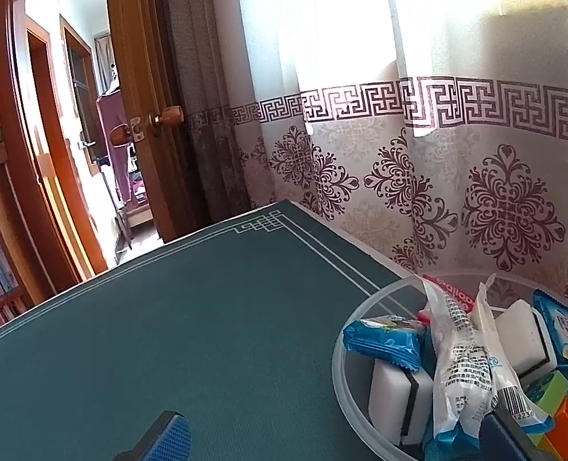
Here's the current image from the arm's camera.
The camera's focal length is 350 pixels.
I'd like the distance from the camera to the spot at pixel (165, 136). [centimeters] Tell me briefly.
88.2 cm.

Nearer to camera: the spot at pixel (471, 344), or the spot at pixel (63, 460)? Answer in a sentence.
The spot at pixel (471, 344) is closest.

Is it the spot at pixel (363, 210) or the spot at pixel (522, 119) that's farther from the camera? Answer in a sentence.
The spot at pixel (363, 210) is more distant.

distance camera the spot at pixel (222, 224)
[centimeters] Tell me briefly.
About 61.7 cm from the camera.

